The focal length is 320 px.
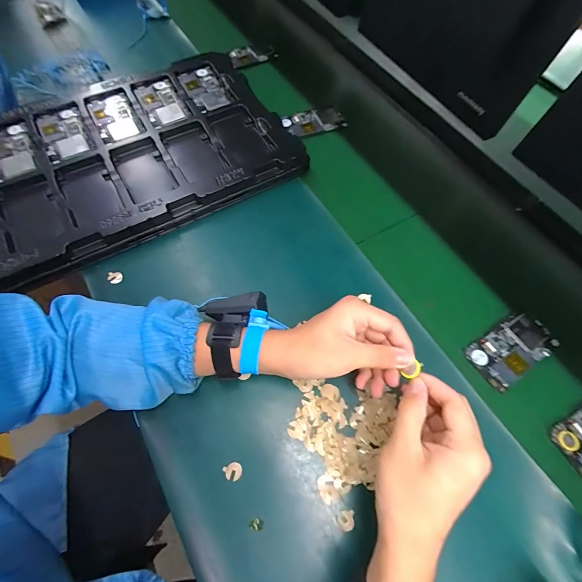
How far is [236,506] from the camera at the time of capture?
1.098 feet

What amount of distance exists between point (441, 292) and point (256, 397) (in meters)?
0.290

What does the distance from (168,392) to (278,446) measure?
13.7cm

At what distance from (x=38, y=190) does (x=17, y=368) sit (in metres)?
0.312

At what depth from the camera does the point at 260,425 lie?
14.39 inches

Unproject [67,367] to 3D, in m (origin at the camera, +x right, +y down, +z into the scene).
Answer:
(-0.223, 0.076, 0.317)

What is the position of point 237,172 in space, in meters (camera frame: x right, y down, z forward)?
(-0.082, -0.180, 0.483)

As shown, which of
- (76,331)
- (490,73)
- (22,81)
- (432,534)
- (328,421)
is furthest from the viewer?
(22,81)

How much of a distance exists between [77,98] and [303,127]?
1.259ft

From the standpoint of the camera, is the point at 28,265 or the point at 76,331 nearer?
the point at 76,331

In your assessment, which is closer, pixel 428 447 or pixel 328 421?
pixel 428 447

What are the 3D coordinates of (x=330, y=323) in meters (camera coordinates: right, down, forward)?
(0.039, 0.033, 0.315)

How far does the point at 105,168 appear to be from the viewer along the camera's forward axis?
18.97 inches

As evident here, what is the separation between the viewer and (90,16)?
28.44 inches

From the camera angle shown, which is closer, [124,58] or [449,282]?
[449,282]

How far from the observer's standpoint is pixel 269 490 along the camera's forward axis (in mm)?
339

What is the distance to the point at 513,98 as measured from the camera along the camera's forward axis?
482 mm

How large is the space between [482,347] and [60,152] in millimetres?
682

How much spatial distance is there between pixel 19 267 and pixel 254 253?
32.2cm

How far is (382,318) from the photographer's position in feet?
1.034

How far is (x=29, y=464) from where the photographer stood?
0.465 m

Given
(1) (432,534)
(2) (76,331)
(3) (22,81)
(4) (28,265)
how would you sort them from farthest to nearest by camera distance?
(3) (22,81) > (4) (28,265) > (2) (76,331) > (1) (432,534)

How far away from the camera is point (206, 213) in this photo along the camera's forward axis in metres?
0.487
